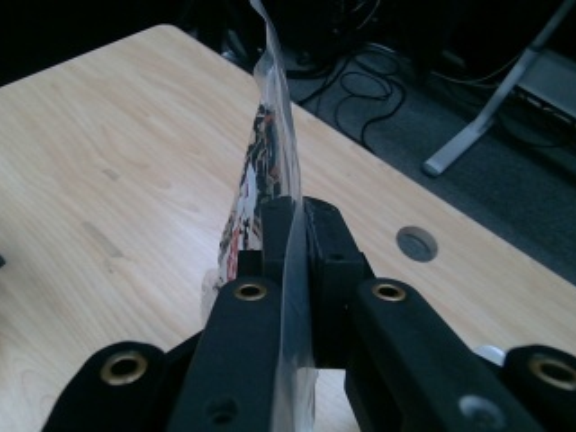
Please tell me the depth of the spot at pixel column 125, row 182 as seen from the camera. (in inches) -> I'd estimate 17.7 inches.
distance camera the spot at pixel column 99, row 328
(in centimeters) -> 34.8 centimeters, roughly.
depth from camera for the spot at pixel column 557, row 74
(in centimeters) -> It's 133.8 centimeters away.
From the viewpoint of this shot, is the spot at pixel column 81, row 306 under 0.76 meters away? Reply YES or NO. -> YES
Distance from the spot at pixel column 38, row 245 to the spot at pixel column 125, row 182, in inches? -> Straight line: 4.5 inches.
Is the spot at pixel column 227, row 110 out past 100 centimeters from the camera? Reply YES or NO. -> NO
